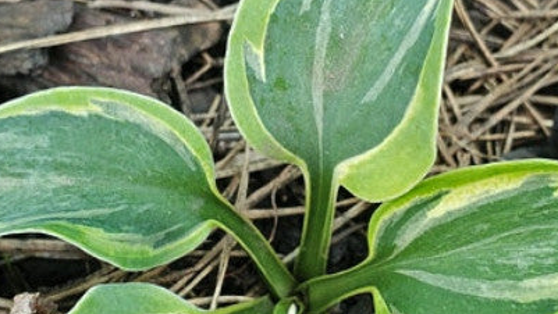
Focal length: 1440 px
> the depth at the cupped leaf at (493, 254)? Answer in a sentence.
That's 10.6 in.
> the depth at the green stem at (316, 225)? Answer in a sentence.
That's 11.5 in.
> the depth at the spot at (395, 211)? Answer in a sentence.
That's 11.1 in.
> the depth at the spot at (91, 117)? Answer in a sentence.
That's 10.9 in.
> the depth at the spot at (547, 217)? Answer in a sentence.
That's 10.5 in.
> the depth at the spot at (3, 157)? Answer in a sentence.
That's 10.7 in.
